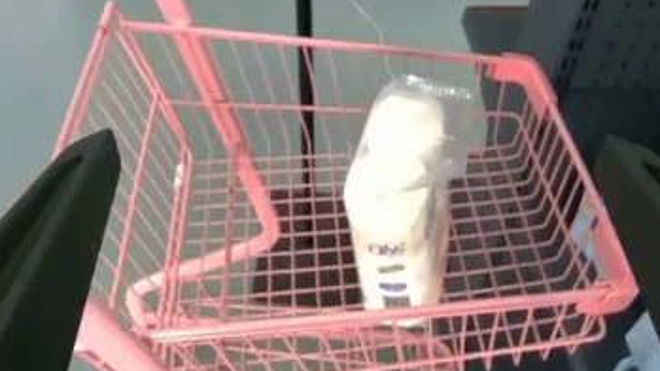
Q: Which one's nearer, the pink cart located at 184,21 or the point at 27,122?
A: The pink cart located at 184,21.
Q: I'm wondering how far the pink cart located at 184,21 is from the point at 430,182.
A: ~338 mm.
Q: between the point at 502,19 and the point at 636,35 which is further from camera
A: The point at 502,19.
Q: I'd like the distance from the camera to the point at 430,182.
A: ~507 mm.
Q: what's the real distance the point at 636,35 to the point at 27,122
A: ~1471 mm.
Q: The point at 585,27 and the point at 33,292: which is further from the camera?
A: The point at 585,27.
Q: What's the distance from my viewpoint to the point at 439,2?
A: ~1972 mm.
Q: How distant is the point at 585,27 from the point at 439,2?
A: ~1389 mm.
